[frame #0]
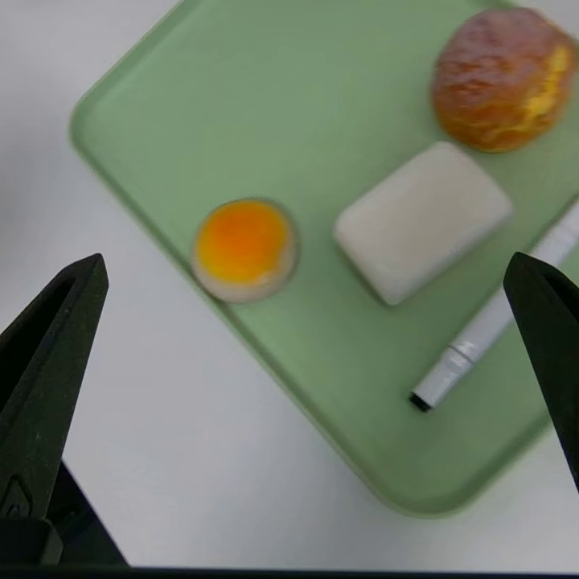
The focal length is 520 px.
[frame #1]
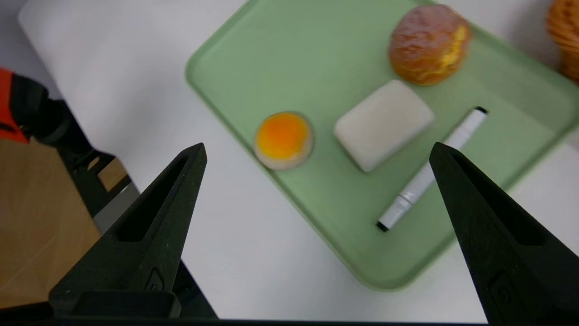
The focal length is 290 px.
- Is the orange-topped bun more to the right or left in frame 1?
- right
